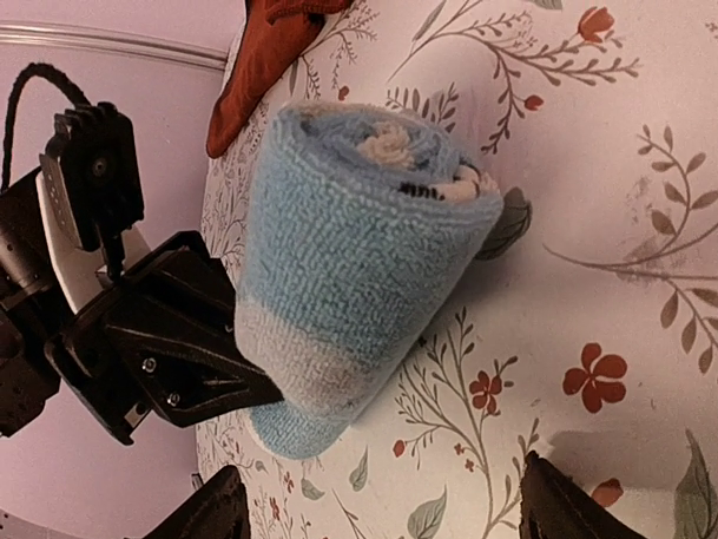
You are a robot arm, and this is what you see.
Input: Does the ray from the fingers go within 5 cm of the towel at (373, 212)? Return a boolean.
Output: false
Input: What's the approach distance from the fingertips to the towel at (373, 212) in cm? Use a full sentence.
Output: Only counting the approach direction, the towel at (373, 212) is forward of the fingertip plane by 1.6 cm.
